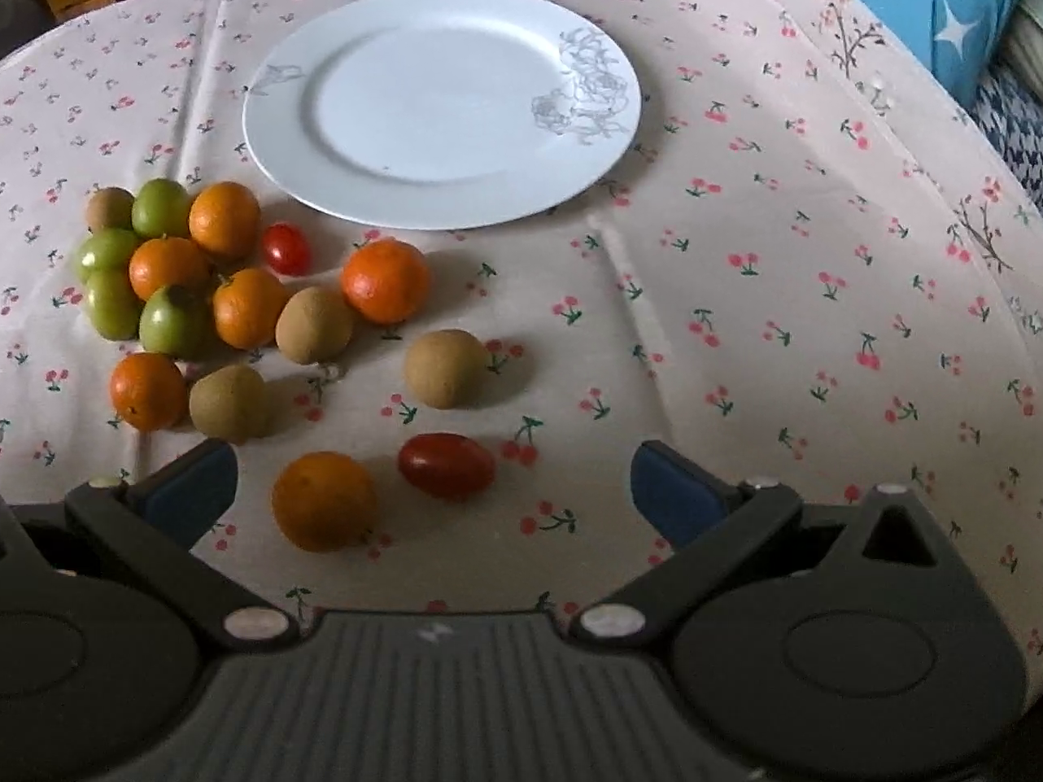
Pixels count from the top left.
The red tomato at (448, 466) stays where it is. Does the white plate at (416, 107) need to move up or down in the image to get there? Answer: Down.
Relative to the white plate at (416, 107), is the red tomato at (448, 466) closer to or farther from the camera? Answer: Closer.
